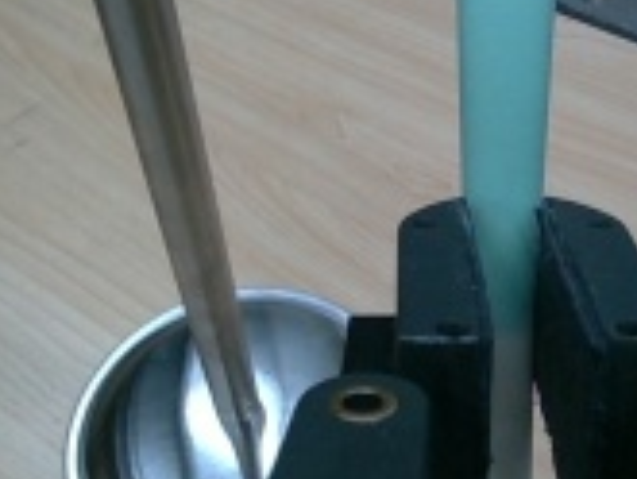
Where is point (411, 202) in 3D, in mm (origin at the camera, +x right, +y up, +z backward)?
(52, 20, -457)

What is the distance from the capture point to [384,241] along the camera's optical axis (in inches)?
17.34

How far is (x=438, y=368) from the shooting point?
76 millimetres

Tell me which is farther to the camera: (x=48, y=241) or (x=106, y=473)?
(x=48, y=241)

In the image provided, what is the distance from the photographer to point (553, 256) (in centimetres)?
9.0

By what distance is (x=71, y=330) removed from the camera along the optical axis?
1.372ft

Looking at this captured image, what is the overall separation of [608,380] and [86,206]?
42.5 cm

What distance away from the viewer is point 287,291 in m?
0.418

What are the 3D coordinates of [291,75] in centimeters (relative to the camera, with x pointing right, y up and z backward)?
(-1.5, 10.4, -53.5)

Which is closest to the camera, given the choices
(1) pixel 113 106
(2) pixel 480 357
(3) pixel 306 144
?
(2) pixel 480 357

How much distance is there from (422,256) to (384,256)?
1.129 ft

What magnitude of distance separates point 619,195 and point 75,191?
30.0cm

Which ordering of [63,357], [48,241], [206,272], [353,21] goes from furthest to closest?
1. [353,21]
2. [48,241]
3. [63,357]
4. [206,272]

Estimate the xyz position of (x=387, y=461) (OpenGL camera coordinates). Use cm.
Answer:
(0.5, -1.7, -6.4)

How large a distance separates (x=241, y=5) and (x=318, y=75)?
0.097 metres

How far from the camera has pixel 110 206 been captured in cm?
46.9

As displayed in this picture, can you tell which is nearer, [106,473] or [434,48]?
[106,473]

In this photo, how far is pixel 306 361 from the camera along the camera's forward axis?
39.1 centimetres

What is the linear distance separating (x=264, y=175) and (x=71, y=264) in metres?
0.111

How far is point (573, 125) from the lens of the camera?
1.601ft

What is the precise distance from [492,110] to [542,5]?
12 mm

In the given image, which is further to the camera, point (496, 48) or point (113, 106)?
point (113, 106)

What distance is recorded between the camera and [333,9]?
1.902 feet
